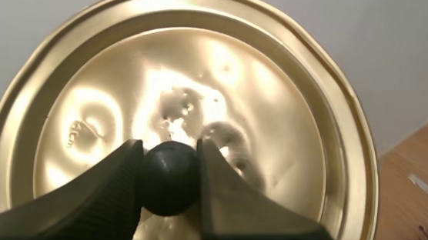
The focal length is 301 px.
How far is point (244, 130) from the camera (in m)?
0.135
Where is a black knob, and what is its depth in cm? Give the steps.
Pixel: (170, 178)
Endpoints: (168, 141), (168, 215)
Size in the image = 215 - 141 = 74 px
Actual size: about 2.7 cm
Depth = focal length * actual size / size in the image = 301 * 2.7 / 74 = 11.0 cm
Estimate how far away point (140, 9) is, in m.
0.140
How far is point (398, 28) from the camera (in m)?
0.419
